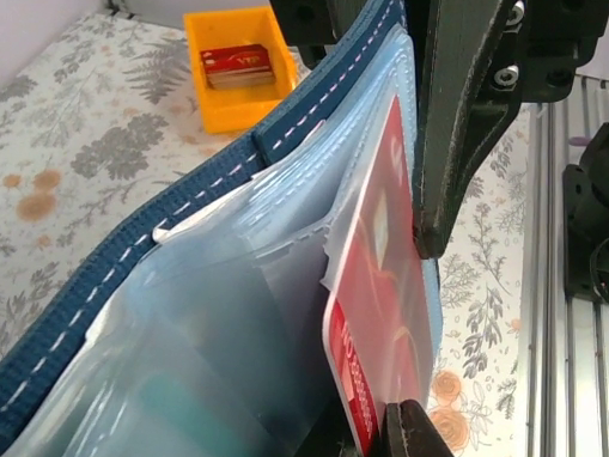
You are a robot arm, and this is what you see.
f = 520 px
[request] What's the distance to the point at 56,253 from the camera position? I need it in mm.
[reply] 572
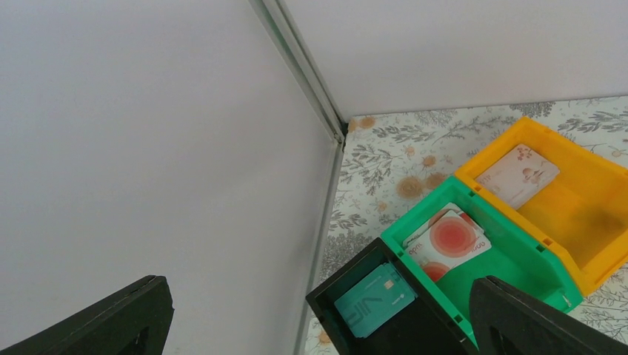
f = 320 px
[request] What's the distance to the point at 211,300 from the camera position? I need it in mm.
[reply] 346
